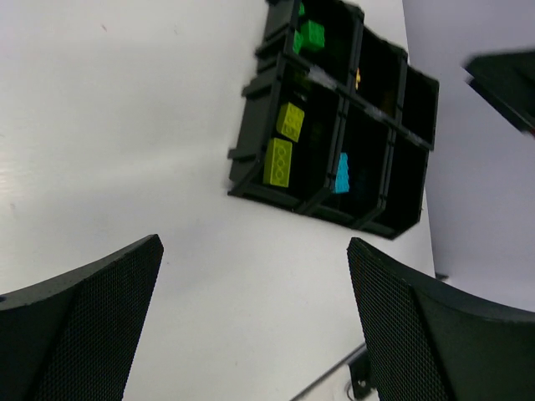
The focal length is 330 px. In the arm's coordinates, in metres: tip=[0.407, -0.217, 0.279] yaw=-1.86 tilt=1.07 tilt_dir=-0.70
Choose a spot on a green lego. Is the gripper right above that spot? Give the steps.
Green lego: at (313, 31)
Spot straight below the gripper: (125, 228)
Error right in the image ≈ 0.243 m
Error up in the image ≈ 0.291 m
Image right, in the arm's axes = (cos(yaw), sin(yaw)) = (cos(-1.86), sin(-1.86)) = (-0.285, -0.958)
Image up, in the arm's axes = (-sin(yaw), cos(yaw)) = (0.958, -0.285)
Move = error right × image right + error up × image up = 0.243 × (-0.285, -0.958) + 0.291 × (0.958, -0.285) = (0.210, -0.316) m
New position = tip + move = (0.407, -0.217) + (0.210, -0.316) = (0.617, -0.533) m
Length of the move = √(0.210² + (-0.316)²) = 0.379 m
Lined up (within 0.02 m)? 0.379 ≥ 0.02, so no
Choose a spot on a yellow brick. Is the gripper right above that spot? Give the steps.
Yellow brick: at (290, 119)
Spot straight below the gripper: (125, 228)
Error right in the image ≈ 0.215 m
Error up in the image ≈ 0.157 m
Image right, in the arm's axes = (cos(yaw), sin(yaw)) = (cos(-1.86), sin(-1.86)) = (-0.285, -0.958)
Image up, in the arm's axes = (-sin(yaw), cos(yaw)) = (0.958, -0.285)
Move = error right × image right + error up × image up = 0.215 × (-0.285, -0.958) + 0.157 × (0.958, -0.285) = (0.089, -0.251) m
New position = tip + move = (0.407, -0.217) + (0.089, -0.251) = (0.496, -0.468) m
Length of the move = √(0.089² + (-0.251)²) = 0.266 m
Lined up (within 0.02 m)? 0.266 ≥ 0.02, so no
